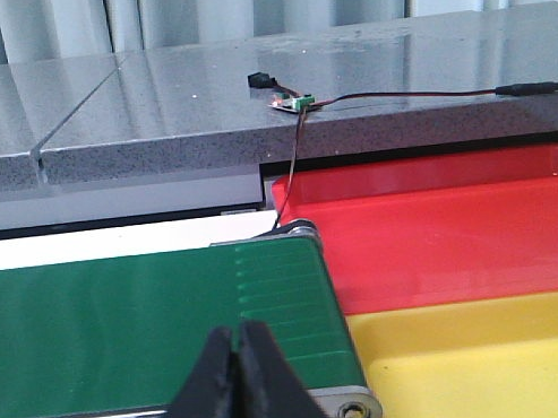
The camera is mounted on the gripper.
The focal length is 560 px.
Left/right offset of the yellow tray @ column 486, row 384 with respect to the end effector (inches)? Roughly is fine. Answer in a sentence. The lateral offset of the yellow tray from the gripper fingertips is 6 inches to the right.
how far ahead along the gripper direction is the yellow tray
In inches, please. Roughly is fine. Answer in a sentence. Along where the gripper points, the separation between its tips and the yellow tray is 7 inches.
What vertical offset, in the gripper frame, lies between the yellow tray and the gripper's approach axis (inches)? Roughly is fine. Answer in a sentence. According to the wrist camera, the yellow tray sits relative to the claw's center line at 6 inches down.
